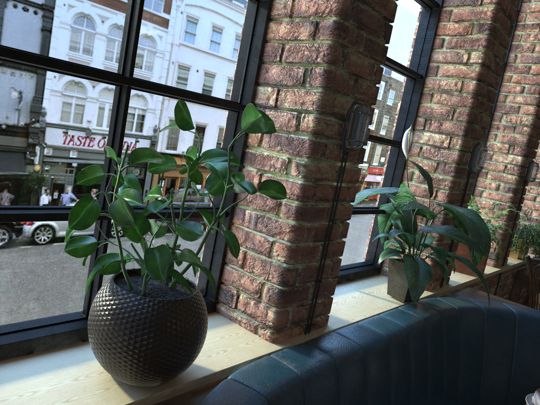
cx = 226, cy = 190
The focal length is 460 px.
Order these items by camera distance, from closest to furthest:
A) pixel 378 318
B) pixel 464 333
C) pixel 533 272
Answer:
pixel 378 318 → pixel 464 333 → pixel 533 272

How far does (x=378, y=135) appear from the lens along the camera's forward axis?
2.18 m

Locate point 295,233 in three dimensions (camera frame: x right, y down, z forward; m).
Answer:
(0.20, 0.13, 1.35)

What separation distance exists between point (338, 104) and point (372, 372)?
2.82 ft

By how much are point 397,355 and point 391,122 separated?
111 centimetres

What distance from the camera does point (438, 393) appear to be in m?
1.90

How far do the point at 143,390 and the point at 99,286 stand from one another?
1.00 ft

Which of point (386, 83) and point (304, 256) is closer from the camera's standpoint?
point (304, 256)

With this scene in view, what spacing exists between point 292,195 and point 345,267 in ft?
3.37

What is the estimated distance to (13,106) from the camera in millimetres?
996

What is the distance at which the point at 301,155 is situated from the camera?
133 cm

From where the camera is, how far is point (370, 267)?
2.37 metres

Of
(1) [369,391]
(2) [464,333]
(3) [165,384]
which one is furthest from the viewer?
(2) [464,333]

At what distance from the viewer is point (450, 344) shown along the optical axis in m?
2.00

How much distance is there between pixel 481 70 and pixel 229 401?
1.89 m

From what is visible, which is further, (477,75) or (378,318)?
(477,75)

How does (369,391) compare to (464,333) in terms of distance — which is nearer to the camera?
(369,391)

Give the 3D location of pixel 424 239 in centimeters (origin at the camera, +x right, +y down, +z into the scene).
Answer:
(86, 21, 202)

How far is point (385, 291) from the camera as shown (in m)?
2.13

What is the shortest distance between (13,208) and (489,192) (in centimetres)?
312

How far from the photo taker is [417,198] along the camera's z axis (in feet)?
7.60

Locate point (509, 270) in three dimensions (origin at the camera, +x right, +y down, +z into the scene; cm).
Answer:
(211, 59, 345)

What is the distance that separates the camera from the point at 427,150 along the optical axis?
2276 mm
